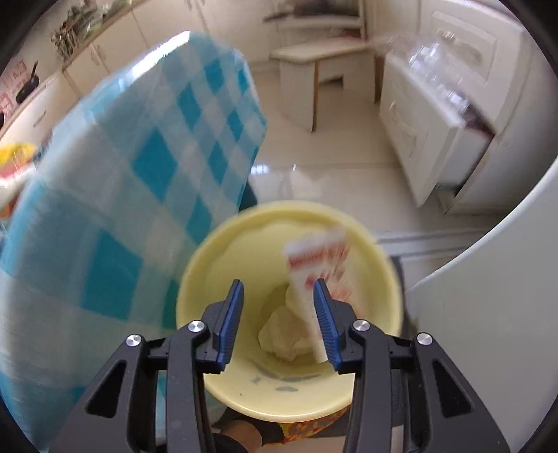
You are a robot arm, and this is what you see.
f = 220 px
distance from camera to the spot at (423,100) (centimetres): 26.5
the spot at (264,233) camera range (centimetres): 27.3
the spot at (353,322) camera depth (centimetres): 8.0
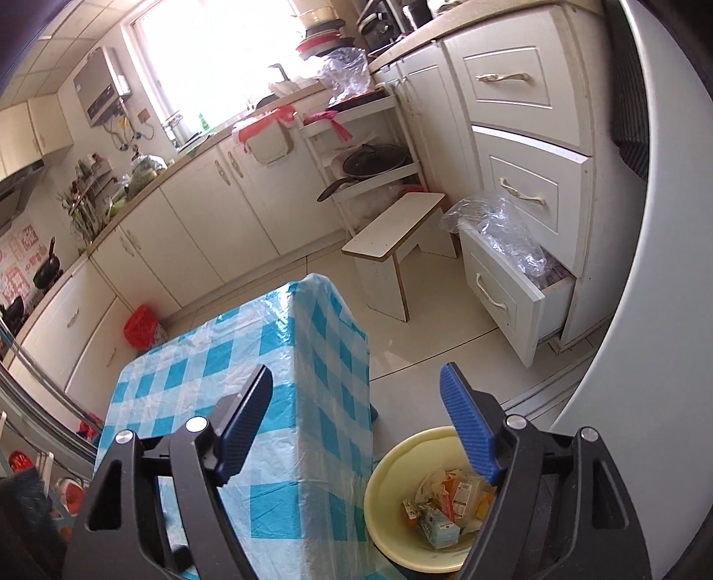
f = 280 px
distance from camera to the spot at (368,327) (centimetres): 90.3
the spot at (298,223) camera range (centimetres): 126.6
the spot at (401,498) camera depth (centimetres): 35.5
